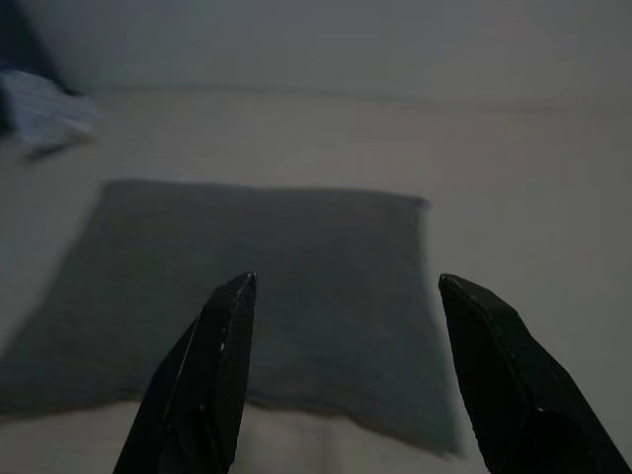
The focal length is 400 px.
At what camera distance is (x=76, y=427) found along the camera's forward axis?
0.35m

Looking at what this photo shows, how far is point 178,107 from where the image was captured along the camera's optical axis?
2.870 feet

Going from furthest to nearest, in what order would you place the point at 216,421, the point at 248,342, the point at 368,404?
the point at 368,404 > the point at 248,342 > the point at 216,421

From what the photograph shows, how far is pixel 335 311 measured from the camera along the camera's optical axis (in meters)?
0.35

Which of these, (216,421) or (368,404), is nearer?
(216,421)

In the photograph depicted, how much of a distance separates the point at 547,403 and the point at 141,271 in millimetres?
354

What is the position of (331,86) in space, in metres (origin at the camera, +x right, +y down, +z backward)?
(0.034, -0.325, -0.877)

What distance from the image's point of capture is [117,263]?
371 mm

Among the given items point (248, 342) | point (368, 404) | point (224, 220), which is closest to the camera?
point (248, 342)

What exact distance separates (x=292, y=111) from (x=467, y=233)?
18.76 inches

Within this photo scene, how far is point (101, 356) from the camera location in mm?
332

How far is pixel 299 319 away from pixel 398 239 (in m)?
0.14

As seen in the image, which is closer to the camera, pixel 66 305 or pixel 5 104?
pixel 66 305

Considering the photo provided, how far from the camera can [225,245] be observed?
0.38 meters

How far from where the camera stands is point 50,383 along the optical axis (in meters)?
0.33

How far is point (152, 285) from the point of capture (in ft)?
1.15

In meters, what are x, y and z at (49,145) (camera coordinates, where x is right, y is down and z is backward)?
(-0.513, -0.171, -0.765)

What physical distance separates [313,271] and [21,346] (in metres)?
0.26

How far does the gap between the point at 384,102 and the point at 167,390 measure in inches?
34.78

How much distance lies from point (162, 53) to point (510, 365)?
0.98m

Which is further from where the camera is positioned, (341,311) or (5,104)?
(5,104)

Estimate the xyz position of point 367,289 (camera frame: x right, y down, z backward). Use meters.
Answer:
(0.048, 0.051, -0.366)

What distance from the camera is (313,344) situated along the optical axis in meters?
0.33
